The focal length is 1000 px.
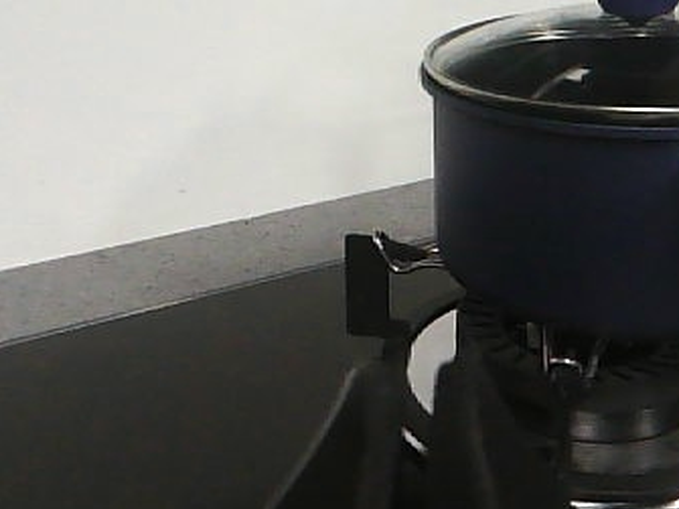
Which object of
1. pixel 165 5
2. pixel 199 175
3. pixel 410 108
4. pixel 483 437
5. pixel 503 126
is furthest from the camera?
pixel 410 108

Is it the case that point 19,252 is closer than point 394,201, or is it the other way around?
point 19,252

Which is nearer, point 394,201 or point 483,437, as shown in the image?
point 483,437

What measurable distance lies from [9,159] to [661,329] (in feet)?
1.216

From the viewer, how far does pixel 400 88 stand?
65.5 centimetres

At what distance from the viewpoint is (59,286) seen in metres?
0.555

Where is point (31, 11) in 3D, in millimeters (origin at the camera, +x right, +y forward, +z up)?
(-161, 530, 128)

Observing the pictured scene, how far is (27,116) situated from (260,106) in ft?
0.443

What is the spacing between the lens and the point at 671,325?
0.332 metres

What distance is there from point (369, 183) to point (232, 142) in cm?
10.6

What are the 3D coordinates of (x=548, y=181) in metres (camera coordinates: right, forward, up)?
(0.069, 0.326, 0.024)

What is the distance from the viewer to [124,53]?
0.561 meters

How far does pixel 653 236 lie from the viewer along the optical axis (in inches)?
12.56

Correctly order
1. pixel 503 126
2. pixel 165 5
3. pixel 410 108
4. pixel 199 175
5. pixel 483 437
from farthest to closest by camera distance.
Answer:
1. pixel 410 108
2. pixel 199 175
3. pixel 165 5
4. pixel 503 126
5. pixel 483 437

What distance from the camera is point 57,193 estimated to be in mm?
576

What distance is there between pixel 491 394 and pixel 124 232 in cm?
52.2

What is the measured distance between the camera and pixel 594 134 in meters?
0.308

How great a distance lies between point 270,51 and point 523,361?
11.79 inches

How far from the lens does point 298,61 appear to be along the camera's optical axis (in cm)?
61.2

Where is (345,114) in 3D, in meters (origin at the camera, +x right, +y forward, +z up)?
(0.004, 0.643, 0.090)

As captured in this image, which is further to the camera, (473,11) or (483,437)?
(473,11)

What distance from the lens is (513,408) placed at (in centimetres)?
38.2

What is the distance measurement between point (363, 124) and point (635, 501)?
35.4 centimetres
